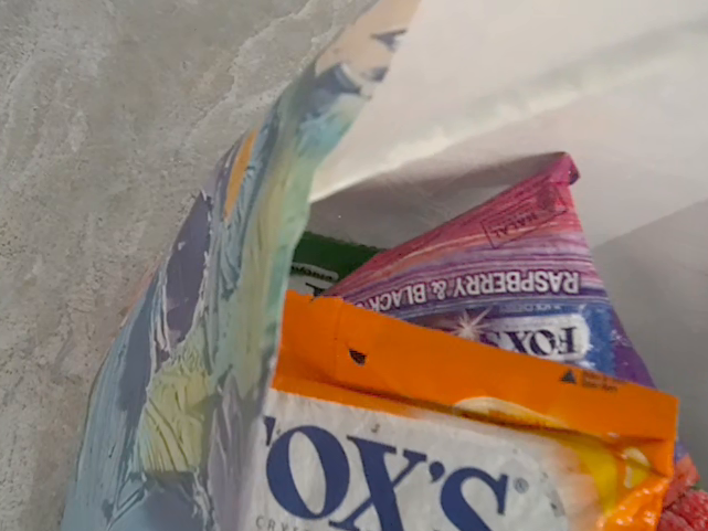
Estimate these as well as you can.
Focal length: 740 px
> Camera-to-point at 542,11 range?
5.0 inches
> Depth-wise, the point at 637,36 or the point at 592,150: which comes first?
The point at 637,36
> The point at 511,317 and the point at 49,353: which of them is farther from the lens?
The point at 49,353
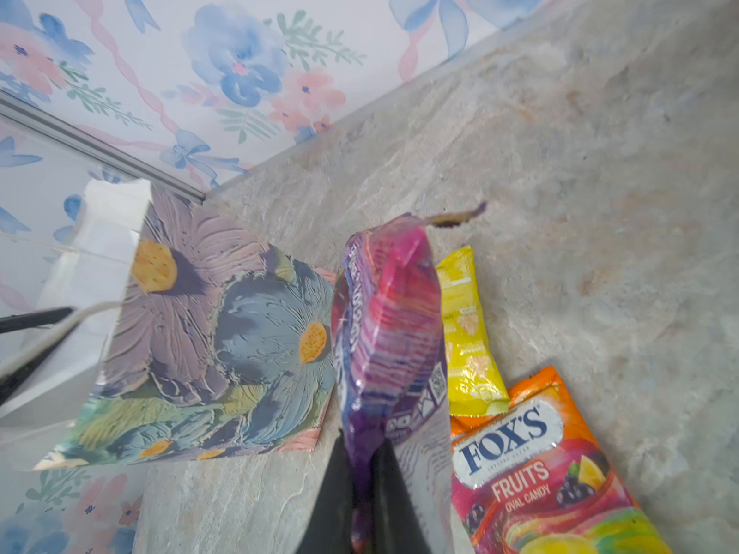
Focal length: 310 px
> Camera-to-point at 656,446 range?
8.6 inches
> Depth-wise, the point at 597,167 or the point at 512,502: which comes first?
The point at 512,502
> The point at 488,219 and the point at 630,307: which of them is farther from the lens?
The point at 488,219
